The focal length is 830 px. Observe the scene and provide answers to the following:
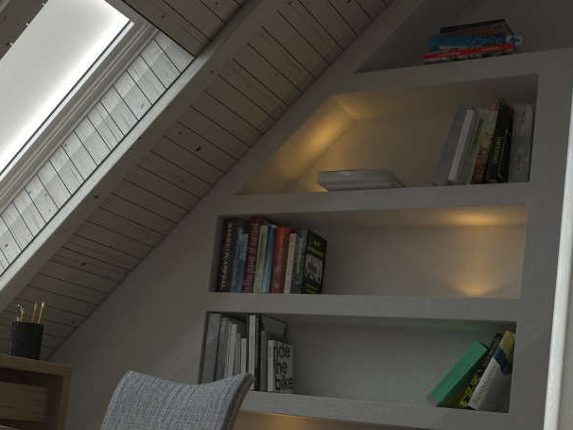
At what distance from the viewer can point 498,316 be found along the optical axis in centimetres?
233

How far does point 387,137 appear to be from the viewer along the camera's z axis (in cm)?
289

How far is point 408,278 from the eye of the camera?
271 centimetres

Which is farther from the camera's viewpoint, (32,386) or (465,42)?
(465,42)

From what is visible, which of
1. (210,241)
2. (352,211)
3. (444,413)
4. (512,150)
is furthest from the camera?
(210,241)

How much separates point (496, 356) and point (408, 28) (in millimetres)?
1095

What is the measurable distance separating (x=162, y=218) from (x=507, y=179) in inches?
44.7

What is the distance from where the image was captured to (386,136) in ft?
9.48

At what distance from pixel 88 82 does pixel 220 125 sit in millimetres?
423

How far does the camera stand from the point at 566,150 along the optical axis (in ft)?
7.81

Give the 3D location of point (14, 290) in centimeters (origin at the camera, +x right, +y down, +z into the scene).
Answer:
(-87, 24, 263)

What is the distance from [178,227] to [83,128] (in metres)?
0.52

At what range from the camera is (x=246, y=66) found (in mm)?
2600

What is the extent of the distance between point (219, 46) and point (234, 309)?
83cm

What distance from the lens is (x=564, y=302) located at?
7.85 feet

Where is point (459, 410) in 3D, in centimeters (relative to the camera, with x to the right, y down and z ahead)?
(49, 55, 230)

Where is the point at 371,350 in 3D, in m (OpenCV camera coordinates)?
(0.28, 0.44, 2.70)

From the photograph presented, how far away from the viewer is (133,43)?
254cm

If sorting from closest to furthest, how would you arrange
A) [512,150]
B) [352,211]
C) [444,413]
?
1. [444,413]
2. [512,150]
3. [352,211]

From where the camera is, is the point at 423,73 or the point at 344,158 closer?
the point at 423,73

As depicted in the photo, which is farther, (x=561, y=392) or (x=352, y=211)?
(x=352, y=211)

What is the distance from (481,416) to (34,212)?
1479 millimetres

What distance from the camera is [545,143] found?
242cm
